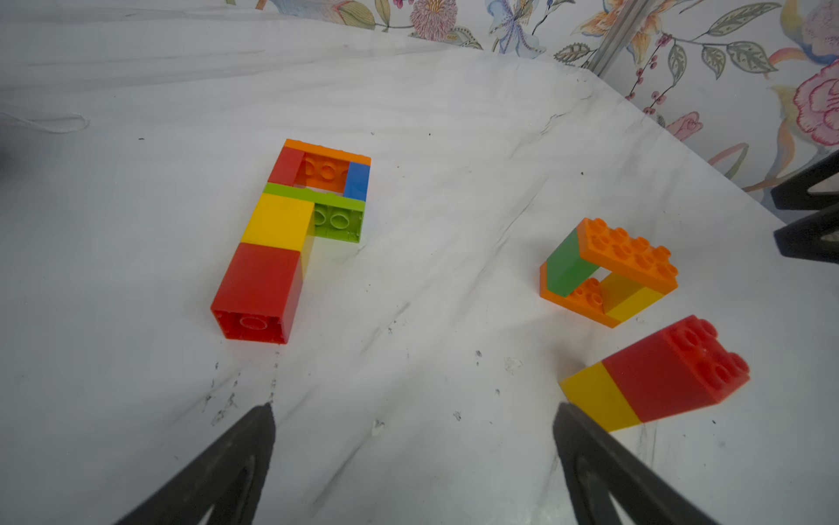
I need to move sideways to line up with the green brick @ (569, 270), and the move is 0.107 m to the right.
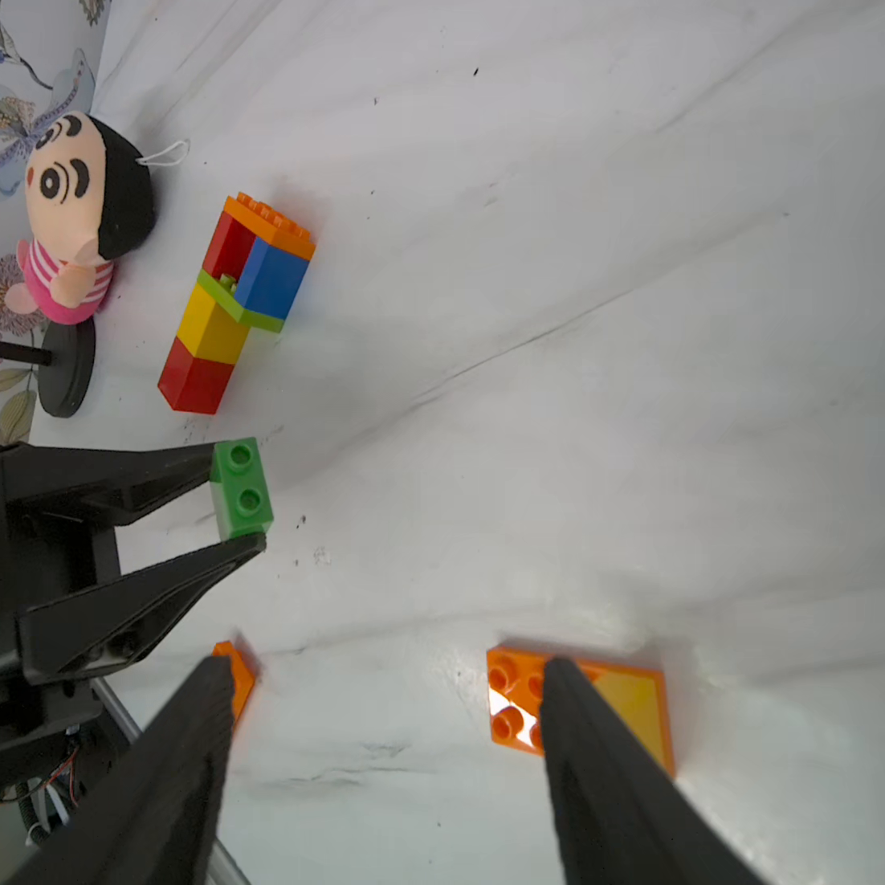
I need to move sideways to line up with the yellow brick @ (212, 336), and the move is 0.114 m to the left.
